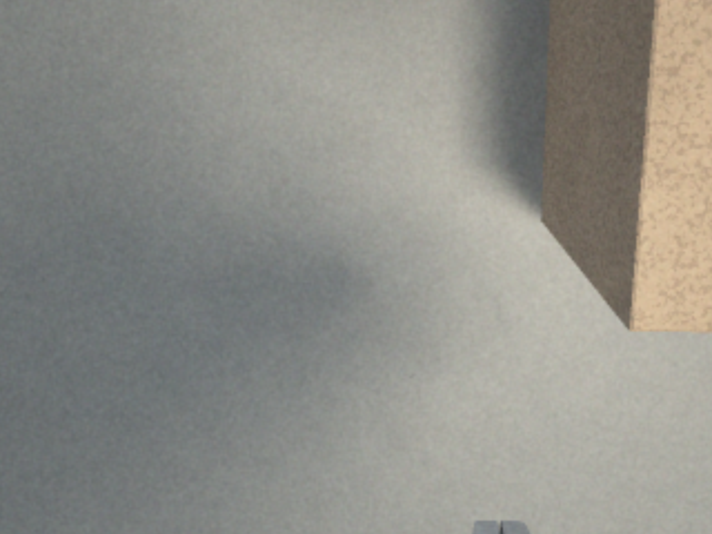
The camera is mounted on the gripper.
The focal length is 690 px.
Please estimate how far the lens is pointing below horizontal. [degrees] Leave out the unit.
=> 76
